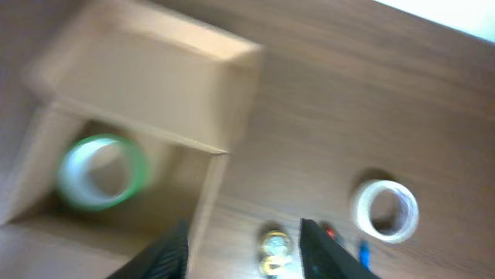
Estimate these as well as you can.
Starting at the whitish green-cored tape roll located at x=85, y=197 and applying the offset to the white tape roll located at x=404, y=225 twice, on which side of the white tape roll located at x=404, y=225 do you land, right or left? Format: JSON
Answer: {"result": "right"}
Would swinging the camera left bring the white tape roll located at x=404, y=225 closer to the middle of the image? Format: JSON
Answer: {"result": "no"}
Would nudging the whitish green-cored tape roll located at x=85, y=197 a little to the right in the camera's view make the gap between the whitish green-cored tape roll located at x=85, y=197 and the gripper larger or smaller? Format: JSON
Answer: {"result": "smaller"}
